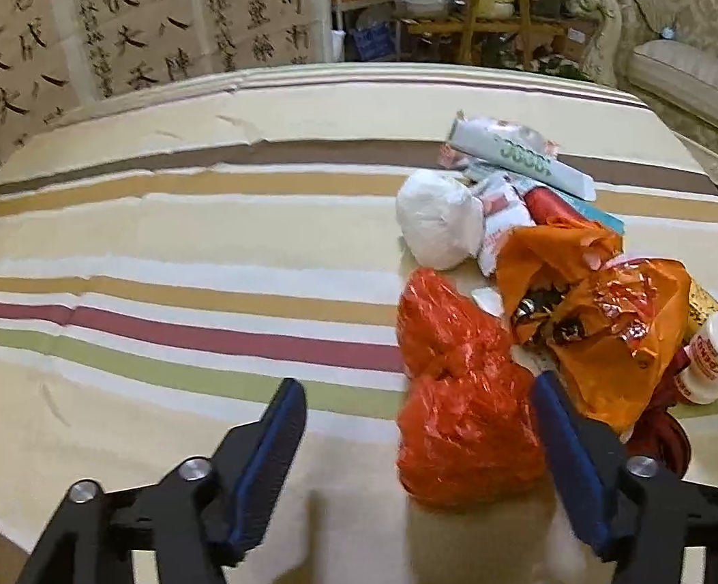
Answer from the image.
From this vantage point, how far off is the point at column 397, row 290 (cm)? 18cm
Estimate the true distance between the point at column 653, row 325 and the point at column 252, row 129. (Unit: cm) 30cm
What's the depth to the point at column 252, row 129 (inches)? 12in
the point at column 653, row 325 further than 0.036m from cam Yes
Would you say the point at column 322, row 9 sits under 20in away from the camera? No
